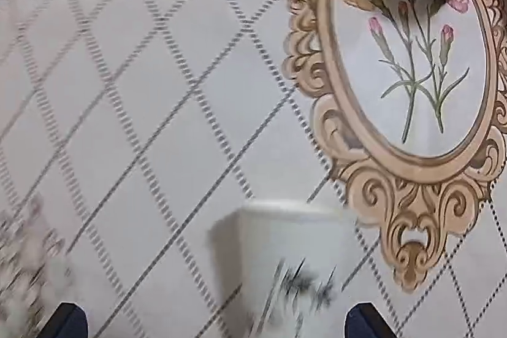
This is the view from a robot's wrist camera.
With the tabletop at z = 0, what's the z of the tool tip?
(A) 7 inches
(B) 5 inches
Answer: (B)
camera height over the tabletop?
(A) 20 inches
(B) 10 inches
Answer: (B)
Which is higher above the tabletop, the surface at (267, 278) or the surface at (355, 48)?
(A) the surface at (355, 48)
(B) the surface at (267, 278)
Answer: (B)
